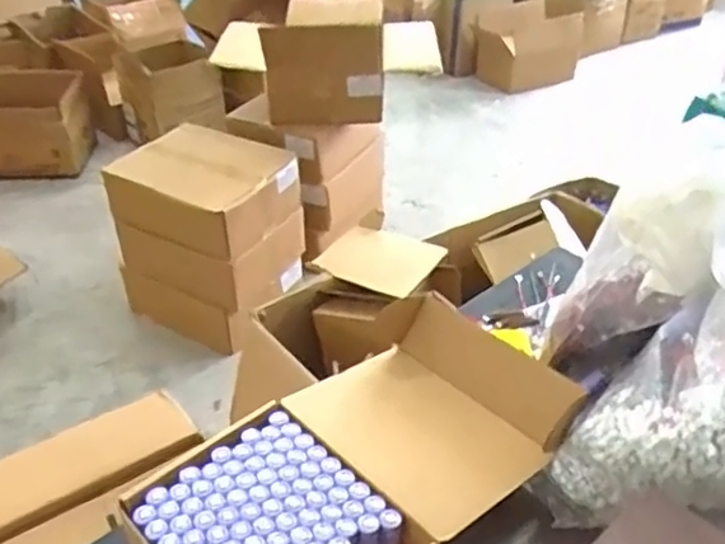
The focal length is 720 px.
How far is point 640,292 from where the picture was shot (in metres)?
0.561

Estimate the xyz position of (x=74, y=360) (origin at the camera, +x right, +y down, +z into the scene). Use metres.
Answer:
(-0.627, 0.192, 1.574)

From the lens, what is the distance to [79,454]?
44.85 inches

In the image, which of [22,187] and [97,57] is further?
[97,57]

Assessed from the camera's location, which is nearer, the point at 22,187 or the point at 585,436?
the point at 585,436

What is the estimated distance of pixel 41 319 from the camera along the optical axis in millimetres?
1693

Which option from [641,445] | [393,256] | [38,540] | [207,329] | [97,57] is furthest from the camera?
[97,57]

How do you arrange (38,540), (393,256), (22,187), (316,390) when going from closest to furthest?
(316,390), (38,540), (393,256), (22,187)

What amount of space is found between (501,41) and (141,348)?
6.124 ft

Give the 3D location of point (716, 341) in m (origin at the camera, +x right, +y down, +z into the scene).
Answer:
(0.209, 0.041, 0.426)

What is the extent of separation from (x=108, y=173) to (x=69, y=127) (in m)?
0.635

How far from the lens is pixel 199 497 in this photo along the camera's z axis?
0.471m

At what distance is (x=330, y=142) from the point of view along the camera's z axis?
175.1 centimetres

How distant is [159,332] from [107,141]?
2.750ft

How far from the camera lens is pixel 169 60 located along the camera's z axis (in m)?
2.412

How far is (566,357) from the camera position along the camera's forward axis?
0.579 metres

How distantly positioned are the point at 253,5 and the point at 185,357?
1624 millimetres

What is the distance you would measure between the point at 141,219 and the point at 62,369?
362 millimetres

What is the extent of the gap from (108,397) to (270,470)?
115.1 centimetres

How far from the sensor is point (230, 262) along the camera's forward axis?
59.49 inches

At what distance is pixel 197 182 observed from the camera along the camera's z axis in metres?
1.553

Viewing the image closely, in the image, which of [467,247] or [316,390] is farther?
[467,247]

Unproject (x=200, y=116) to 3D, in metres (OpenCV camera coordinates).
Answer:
(-0.591, -0.568, 2.635)
